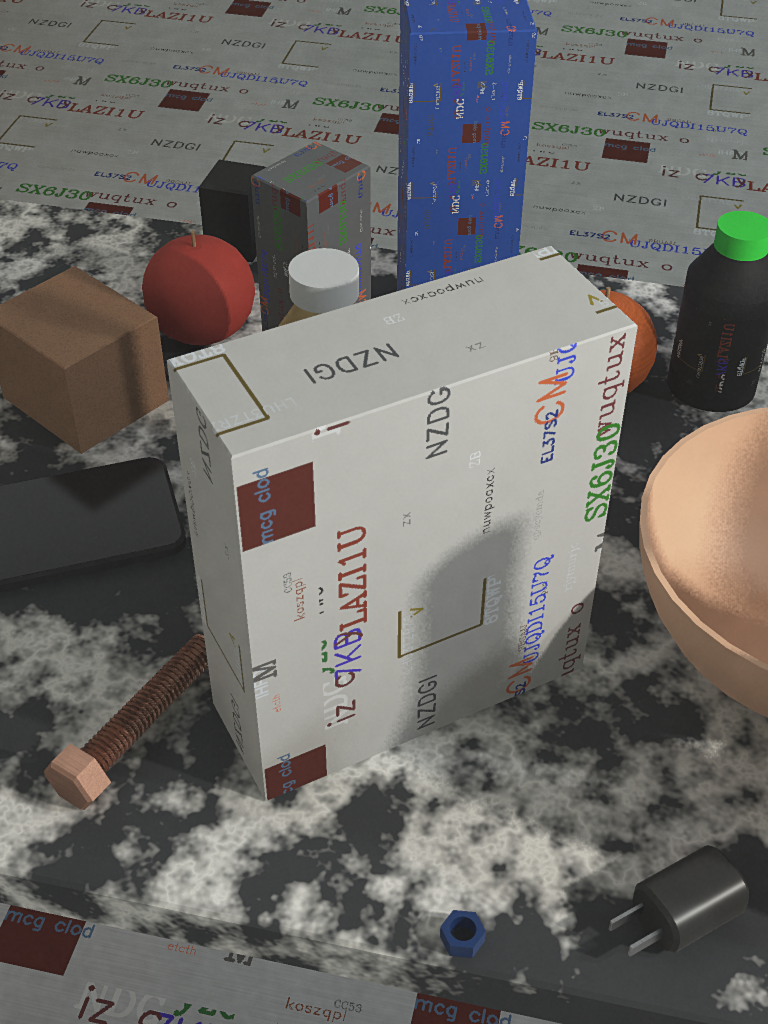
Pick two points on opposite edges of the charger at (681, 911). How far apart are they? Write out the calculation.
Physical size ~ 3.0 cm
Edge pixels: (658, 872), (697, 939)
Size in the image = sqrt((697 - 658)**2 + (939 - 872)**2) = 78 px
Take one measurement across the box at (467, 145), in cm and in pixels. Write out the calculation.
Physical size ~ 7.4 cm
Edge pixels: (399, 144), (527, 146)
Size in the image = sqrt((527 - 399)**2 + (146 - 144)**2) = 128 px
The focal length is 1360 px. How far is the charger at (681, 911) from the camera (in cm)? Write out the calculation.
Depth = focal length * physical size / size in the image = 1360 * 3.0 / 78 = 52.3 cm
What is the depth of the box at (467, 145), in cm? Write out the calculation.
Depth = focal length * physical size / size in the image = 1360 * 7.4 / 128 = 78.6 cm
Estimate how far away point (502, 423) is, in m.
0.519
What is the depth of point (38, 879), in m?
0.580
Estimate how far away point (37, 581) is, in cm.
69.7
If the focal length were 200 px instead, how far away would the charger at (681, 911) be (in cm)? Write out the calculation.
Depth = focal length * physical size / size in the image = 200 * 3.0 / 78 = 7.7 cm
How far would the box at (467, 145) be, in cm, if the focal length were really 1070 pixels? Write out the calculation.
Depth = focal length * physical size / size in the image = 1070 * 7.4 / 128 = 61.9 cm
